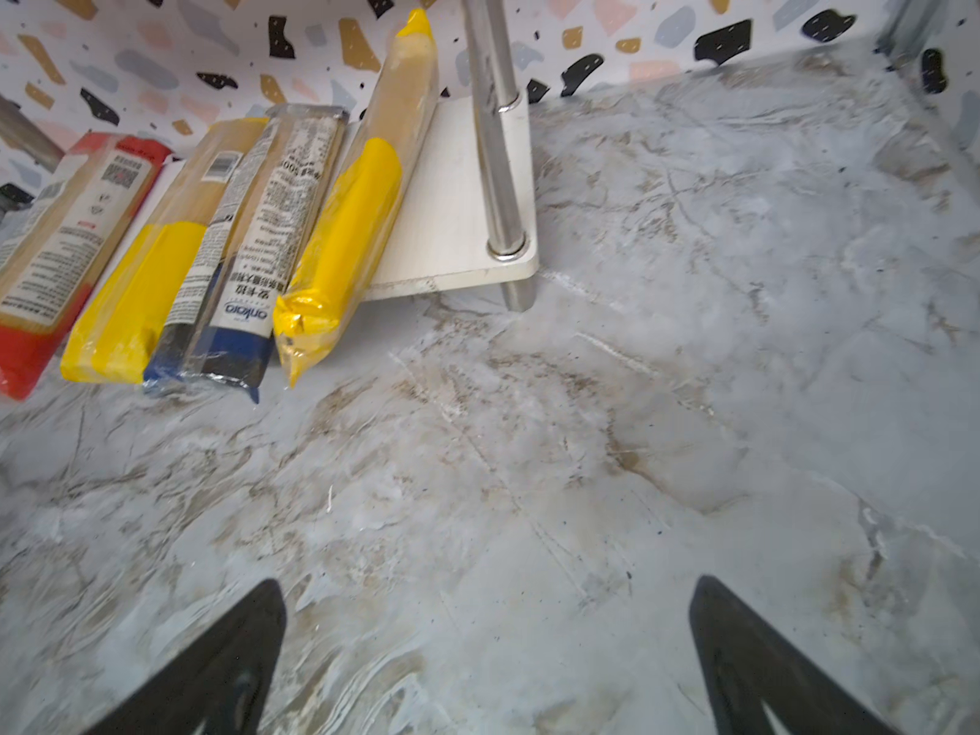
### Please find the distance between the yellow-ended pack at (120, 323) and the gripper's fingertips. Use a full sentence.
Measured at the fingertips, my distance to the yellow-ended pack at (120, 323) is 346mm.

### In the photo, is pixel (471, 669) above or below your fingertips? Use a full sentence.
Pixel (471, 669) appears below the fingertips in the photo.

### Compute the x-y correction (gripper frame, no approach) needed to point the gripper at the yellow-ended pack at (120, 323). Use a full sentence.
To center the yellow-ended pack at (120, 323) on the tool axis, the gripper moves 265mm left and 23mm down.

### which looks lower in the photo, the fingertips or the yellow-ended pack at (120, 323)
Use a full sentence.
The fingertips are lower in the photo.

